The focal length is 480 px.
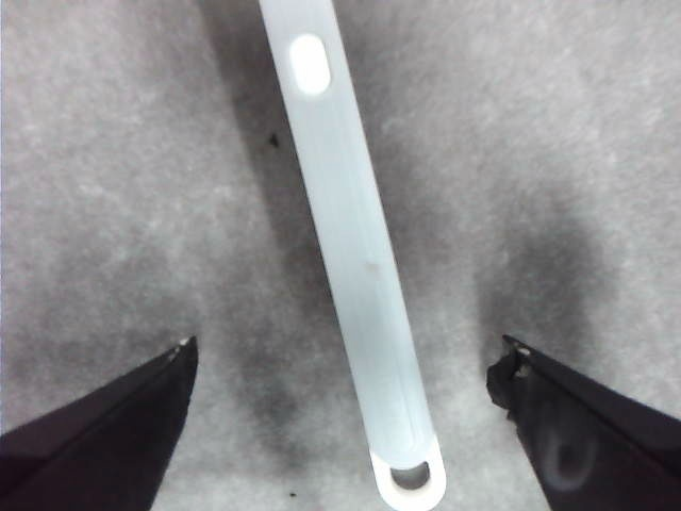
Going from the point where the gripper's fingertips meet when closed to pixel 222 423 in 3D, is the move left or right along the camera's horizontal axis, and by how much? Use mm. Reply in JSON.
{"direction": "left", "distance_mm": 37}

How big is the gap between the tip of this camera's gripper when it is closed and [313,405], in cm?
2.5

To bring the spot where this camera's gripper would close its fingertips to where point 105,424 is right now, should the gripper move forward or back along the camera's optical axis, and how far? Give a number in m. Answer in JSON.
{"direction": "back", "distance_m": 0.034}

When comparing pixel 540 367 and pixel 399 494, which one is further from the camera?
pixel 399 494

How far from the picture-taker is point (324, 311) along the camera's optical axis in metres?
0.143

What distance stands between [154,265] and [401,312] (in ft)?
0.240

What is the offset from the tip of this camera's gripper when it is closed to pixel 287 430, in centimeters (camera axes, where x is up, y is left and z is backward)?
(-2.1, 1.8, -1.6)

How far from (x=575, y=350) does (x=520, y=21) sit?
10.2 cm

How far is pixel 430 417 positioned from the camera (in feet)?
0.452

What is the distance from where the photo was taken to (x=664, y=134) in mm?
150

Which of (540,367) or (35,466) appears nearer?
(35,466)

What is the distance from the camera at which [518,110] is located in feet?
0.489

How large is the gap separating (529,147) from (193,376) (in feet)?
0.385

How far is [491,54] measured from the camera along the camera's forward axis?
150 mm

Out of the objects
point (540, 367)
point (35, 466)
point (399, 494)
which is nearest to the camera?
point (35, 466)

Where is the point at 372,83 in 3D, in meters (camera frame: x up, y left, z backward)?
(0.053, -0.008, -0.149)

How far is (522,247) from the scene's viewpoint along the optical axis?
0.146 m

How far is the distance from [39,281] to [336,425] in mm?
95

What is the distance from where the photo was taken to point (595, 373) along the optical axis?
14.4 cm

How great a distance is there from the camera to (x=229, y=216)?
14.4 centimetres

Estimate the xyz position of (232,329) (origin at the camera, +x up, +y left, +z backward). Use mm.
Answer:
(-21, 34, -141)

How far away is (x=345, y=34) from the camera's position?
0.491ft

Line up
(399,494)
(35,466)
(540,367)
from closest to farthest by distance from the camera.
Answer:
(35,466) → (540,367) → (399,494)

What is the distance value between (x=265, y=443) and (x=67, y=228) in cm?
8.5

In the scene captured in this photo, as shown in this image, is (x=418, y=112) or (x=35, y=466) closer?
(x=35, y=466)

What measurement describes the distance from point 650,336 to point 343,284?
0.310 ft

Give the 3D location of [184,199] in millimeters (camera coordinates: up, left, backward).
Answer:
(17, 49, -144)
